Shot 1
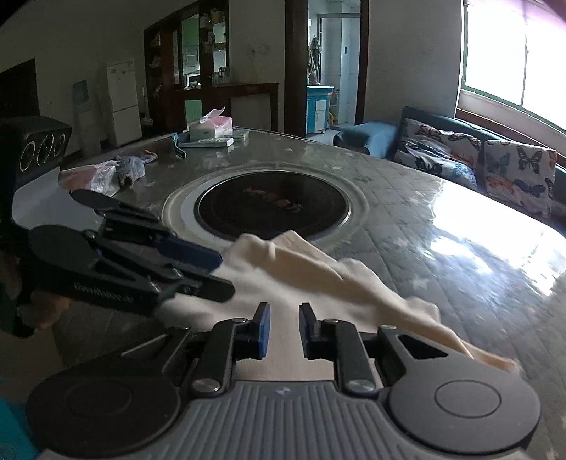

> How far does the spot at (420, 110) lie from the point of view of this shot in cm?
Roughly 162.7 cm.
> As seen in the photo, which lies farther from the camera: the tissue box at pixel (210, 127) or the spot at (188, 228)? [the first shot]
The tissue box at pixel (210, 127) sits farther back.
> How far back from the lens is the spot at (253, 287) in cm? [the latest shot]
It's 19.4 cm away.
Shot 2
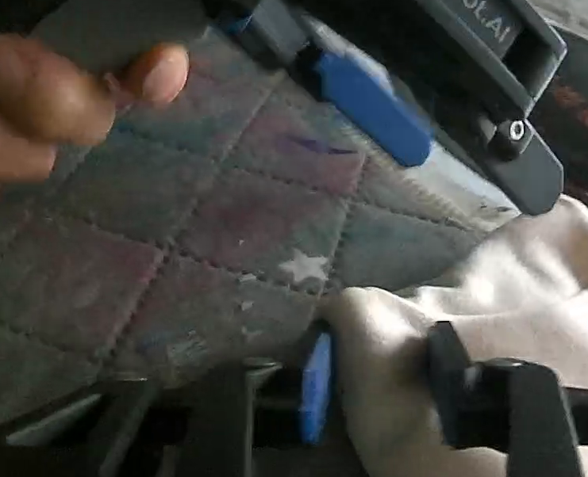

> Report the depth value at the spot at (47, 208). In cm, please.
21.1 cm or so.
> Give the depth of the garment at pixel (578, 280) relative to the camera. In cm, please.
I'd say 19.0 cm.
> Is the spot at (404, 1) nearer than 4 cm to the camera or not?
no
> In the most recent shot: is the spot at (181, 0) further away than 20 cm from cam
no
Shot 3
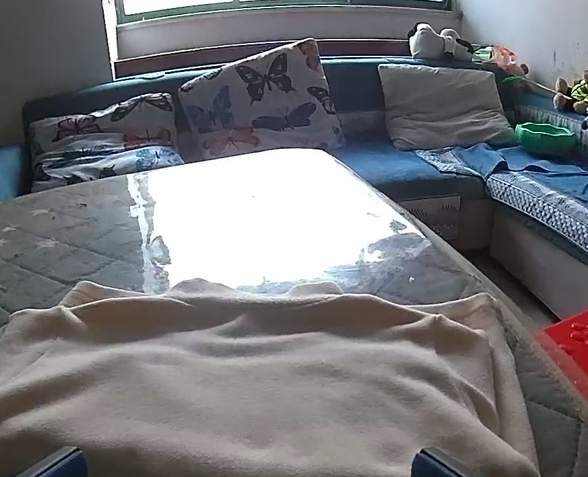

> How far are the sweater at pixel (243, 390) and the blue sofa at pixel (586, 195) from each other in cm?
About 163.2 cm apart.
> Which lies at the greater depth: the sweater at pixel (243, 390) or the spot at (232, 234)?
The farther one is the spot at (232, 234).
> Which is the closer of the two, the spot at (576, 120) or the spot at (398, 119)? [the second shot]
The spot at (398, 119), by the look of it.
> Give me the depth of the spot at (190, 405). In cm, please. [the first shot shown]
The camera is 4.7 cm from the spot at (190, 405).
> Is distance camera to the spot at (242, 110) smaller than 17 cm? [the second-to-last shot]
no
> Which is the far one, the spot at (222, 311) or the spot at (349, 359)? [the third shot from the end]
Looks like the spot at (222, 311).
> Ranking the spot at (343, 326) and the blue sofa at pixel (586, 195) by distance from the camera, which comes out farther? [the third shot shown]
The blue sofa at pixel (586, 195) is the more distant one.
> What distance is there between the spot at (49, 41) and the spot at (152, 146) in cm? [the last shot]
Close to 74.7 cm.
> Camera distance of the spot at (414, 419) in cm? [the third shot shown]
The depth is 19.0 cm.
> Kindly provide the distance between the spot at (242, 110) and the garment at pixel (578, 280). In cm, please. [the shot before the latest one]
I get 16.5 cm.
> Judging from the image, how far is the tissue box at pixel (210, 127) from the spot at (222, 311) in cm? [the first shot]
The distance is about 52.7 cm.
